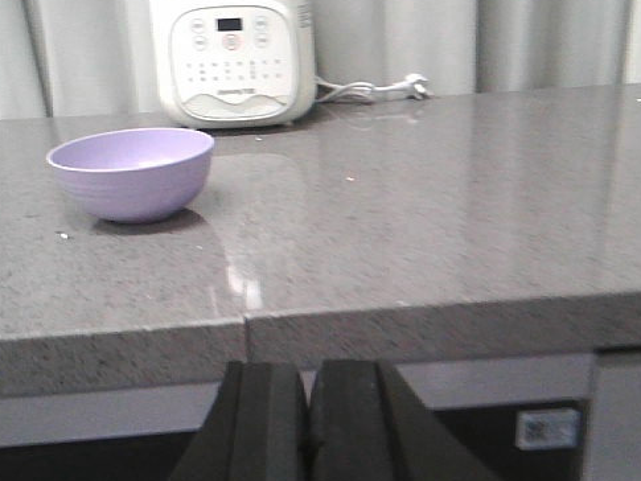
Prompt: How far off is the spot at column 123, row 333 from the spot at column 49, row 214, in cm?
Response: 23.5 centimetres

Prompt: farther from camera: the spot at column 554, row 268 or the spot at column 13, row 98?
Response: The spot at column 13, row 98

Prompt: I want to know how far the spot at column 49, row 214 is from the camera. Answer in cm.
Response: 57.4 centimetres

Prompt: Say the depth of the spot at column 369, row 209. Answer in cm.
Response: 55.3 centimetres

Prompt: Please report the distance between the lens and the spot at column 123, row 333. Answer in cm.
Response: 38.8 centimetres

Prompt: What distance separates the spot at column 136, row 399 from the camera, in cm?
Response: 42.0 centimetres

